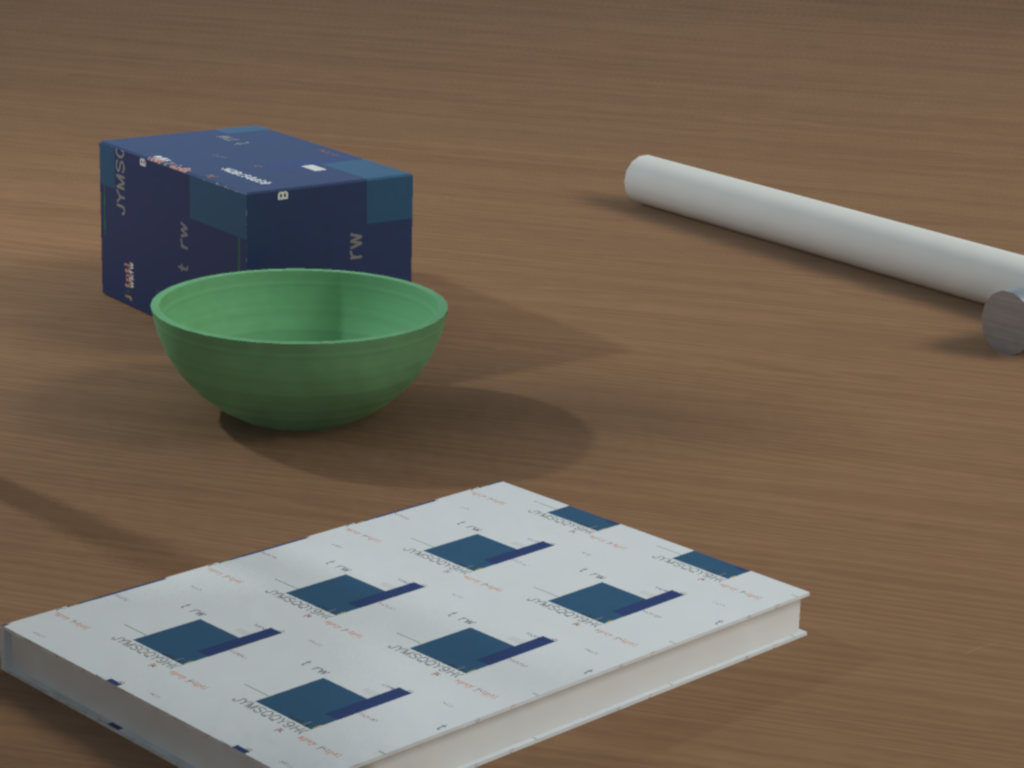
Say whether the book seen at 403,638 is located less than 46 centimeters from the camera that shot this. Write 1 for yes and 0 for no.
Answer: 0
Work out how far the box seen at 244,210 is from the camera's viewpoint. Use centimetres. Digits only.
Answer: 91.3
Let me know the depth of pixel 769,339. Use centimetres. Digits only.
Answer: 98.2
